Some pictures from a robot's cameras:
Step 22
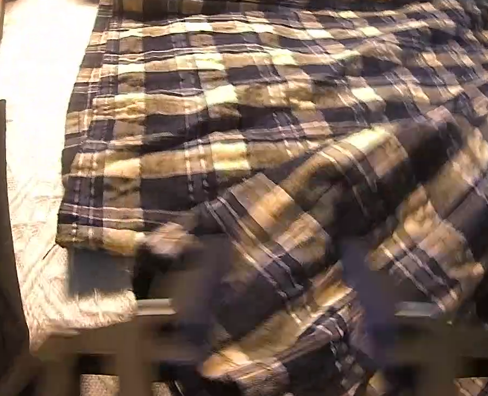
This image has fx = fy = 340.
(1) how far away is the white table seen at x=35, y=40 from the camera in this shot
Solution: 20.3 centimeters
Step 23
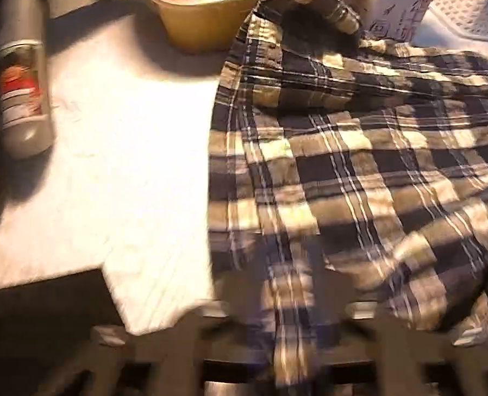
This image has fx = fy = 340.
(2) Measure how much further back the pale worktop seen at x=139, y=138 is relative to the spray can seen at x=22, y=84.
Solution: 4.5 centimeters
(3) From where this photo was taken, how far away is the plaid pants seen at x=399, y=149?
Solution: 18.9 centimeters
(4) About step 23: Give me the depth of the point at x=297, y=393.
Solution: 11.9 centimeters
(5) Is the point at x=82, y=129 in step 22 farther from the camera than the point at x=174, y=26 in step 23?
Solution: no
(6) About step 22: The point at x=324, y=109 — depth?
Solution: 18.1 centimeters
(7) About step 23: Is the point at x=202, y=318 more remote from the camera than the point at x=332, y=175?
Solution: no
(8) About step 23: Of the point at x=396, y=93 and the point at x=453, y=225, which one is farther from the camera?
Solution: the point at x=396, y=93
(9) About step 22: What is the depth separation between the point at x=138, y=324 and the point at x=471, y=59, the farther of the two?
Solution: 15.4 centimeters
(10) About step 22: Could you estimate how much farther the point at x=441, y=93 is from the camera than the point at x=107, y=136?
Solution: 4.6 centimeters
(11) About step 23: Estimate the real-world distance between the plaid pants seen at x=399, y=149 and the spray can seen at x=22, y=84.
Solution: 22.3 centimeters
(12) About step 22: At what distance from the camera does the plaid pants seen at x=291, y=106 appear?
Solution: 17.9 centimeters
